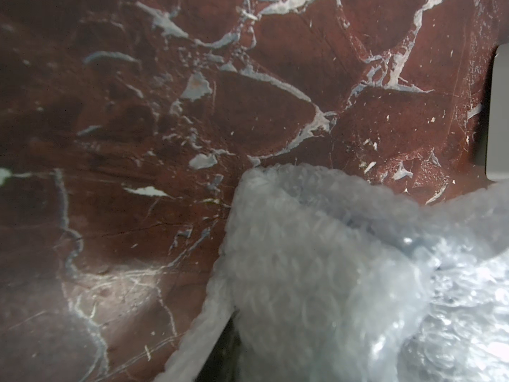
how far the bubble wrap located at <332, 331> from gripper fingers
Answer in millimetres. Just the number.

36

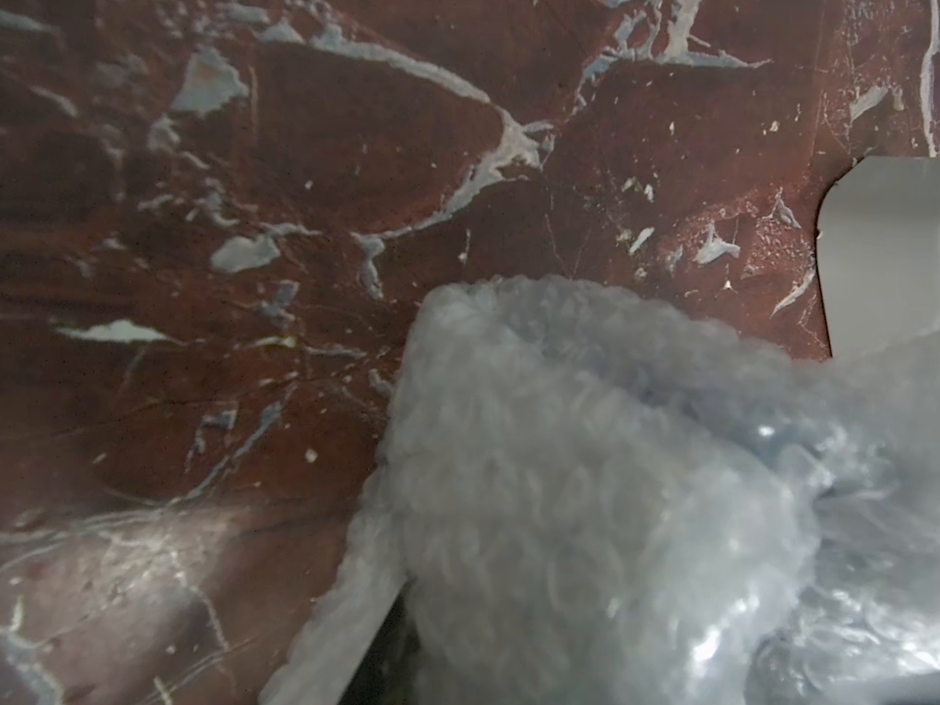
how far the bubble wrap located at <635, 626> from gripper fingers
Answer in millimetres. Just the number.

39

